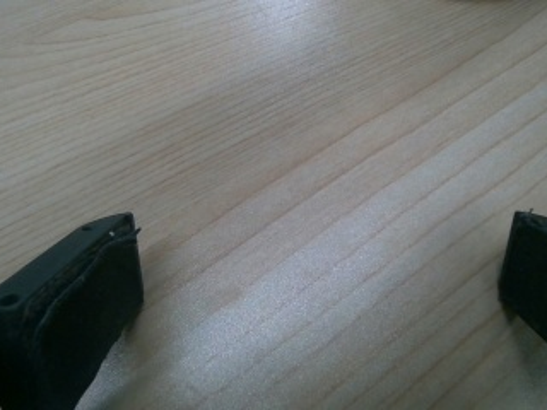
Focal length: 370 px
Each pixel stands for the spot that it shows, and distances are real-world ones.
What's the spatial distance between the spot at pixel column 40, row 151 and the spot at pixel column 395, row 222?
roughly 11.4 centimeters
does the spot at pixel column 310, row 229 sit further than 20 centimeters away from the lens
no
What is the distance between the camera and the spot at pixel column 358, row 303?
roughly 9.7 centimeters
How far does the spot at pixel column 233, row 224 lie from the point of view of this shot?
roughly 10.8 centimeters
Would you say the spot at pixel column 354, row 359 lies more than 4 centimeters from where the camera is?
yes
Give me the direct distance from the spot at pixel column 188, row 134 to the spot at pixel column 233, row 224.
roughly 3.6 centimeters
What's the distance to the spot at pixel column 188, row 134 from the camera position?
roughly 12.2 centimeters
